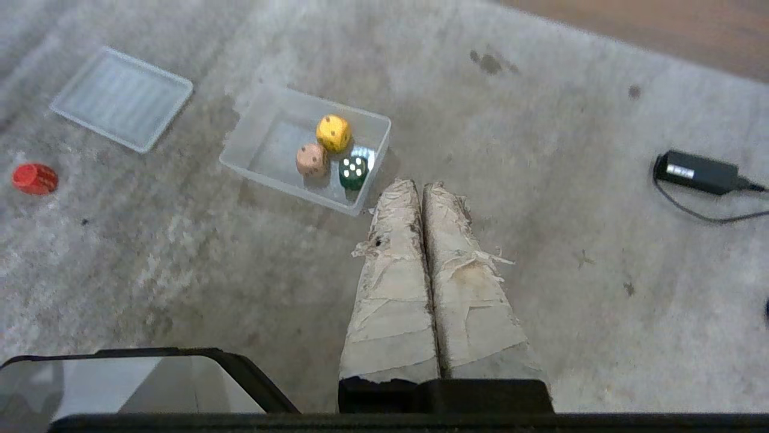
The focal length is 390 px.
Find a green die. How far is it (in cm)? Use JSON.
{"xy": [353, 166], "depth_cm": 67.2}
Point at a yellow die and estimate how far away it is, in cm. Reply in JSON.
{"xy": [332, 131], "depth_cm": 69.7}
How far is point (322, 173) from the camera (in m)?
0.713
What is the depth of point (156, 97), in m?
0.818
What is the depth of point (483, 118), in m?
0.742
